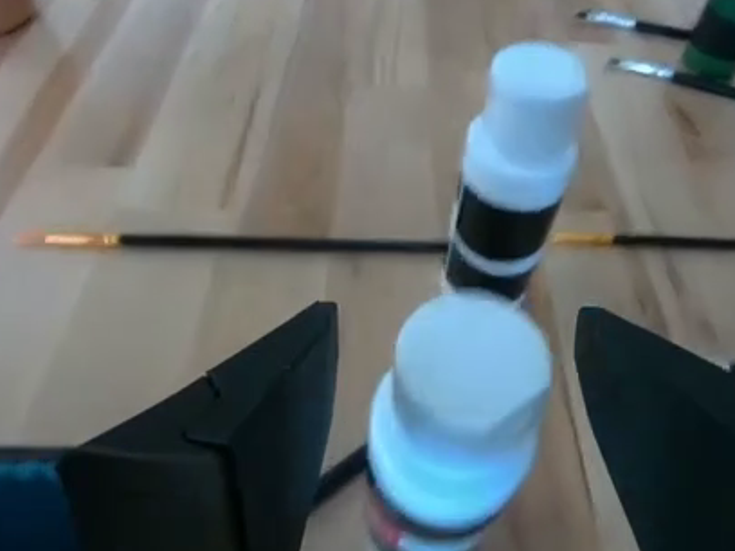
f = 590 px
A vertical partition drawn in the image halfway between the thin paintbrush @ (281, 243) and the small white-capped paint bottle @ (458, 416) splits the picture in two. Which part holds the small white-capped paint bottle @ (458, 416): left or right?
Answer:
right
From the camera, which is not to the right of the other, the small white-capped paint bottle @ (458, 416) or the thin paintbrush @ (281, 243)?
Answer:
the thin paintbrush
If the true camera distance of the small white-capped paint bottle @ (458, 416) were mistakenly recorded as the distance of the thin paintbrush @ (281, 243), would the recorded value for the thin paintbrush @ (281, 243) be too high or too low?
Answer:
too low
